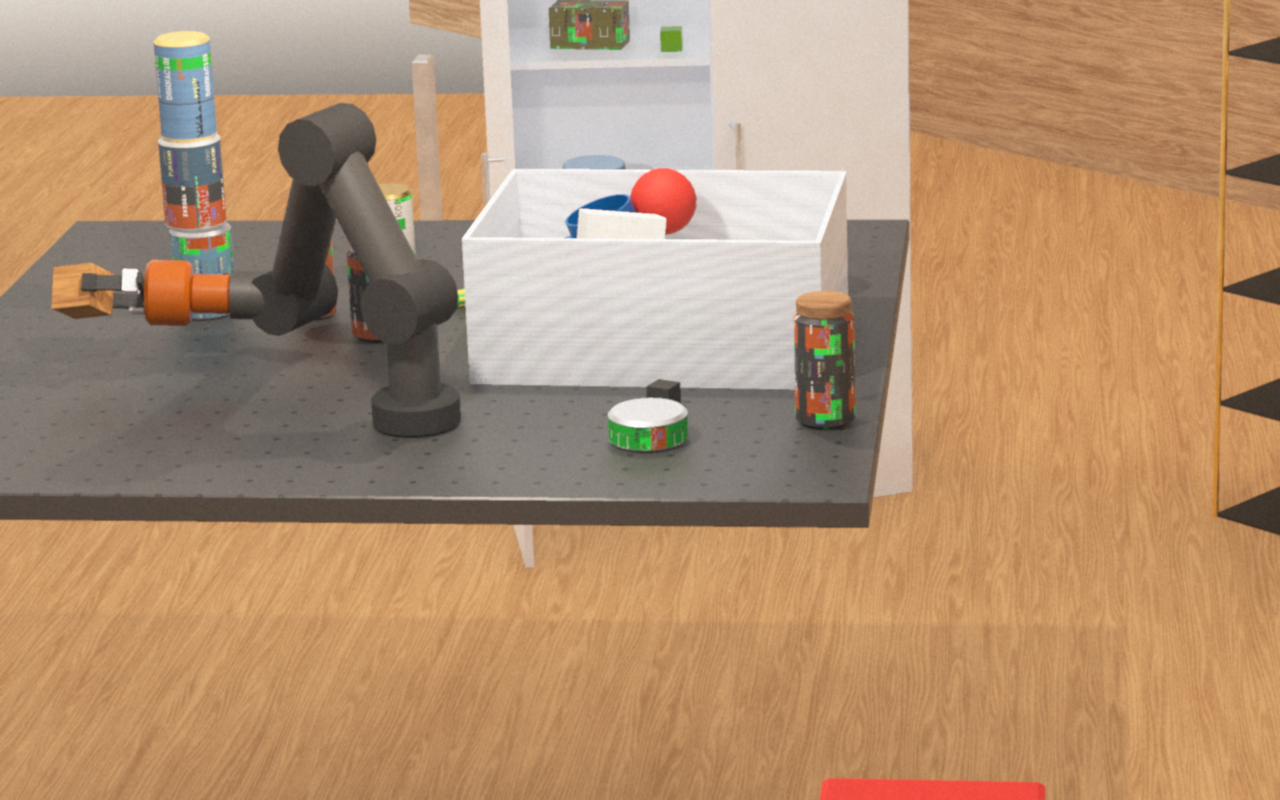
(1) Give the 3D distance separating the block at (74, 295) and pixel (407, 531). Answer in metres. Number only.
Solution: 1.85
(2) How far apart, point to point, are pixel (1124, 394) and the jar at (824, 360)? Answer in metres. Number only.
Solution: 2.70
(3) Can you tell if the can at (192, 184) is more than 2 metres away from the camera?
Solution: Yes
(4) Which is at a greater distance from the camera, pixel (476, 200) or the jar at (824, 360)?
Solution: pixel (476, 200)
(5) I want to know how far the block at (74, 295) is from the camera. Answer in metres. Number only.
Solution: 3.78
(6) I need to know which is nearer the camera, pixel (1124, 394) or pixel (841, 334).
Solution: pixel (841, 334)
